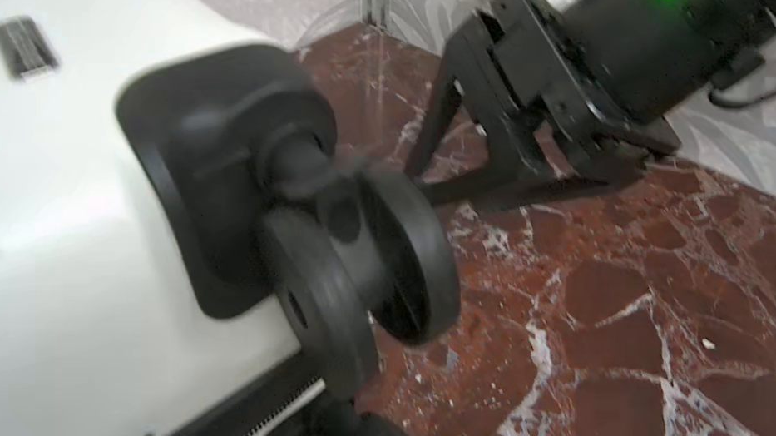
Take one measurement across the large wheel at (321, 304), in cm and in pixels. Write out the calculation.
Real size: about 5.2 cm
Opposite edges: (274, 209), (362, 384)
Size in the image = sqrt((362 - 274)^2 + (384 - 209)^2) = 196 px
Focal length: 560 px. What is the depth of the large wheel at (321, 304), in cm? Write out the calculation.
Distance = focal length * real size / size in the image = 560 * 5.2 / 196 = 14.9 cm
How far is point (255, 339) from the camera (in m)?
0.20
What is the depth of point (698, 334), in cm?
38.4
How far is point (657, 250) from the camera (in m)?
0.45
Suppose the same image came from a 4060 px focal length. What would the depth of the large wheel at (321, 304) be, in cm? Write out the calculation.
Distance = focal length * real size / size in the image = 4060 * 5.2 / 196 = 107.7 cm
